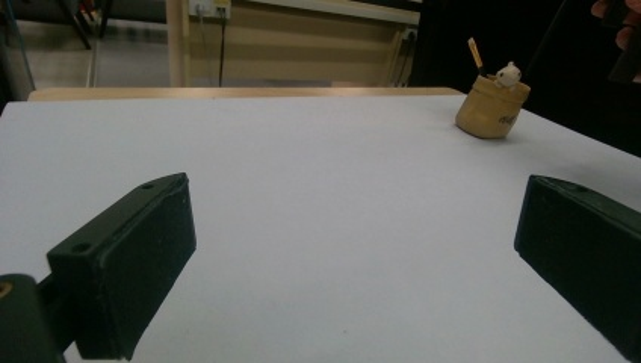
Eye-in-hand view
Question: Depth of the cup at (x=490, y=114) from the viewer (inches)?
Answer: 17.8

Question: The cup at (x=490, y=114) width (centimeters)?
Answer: 7.3

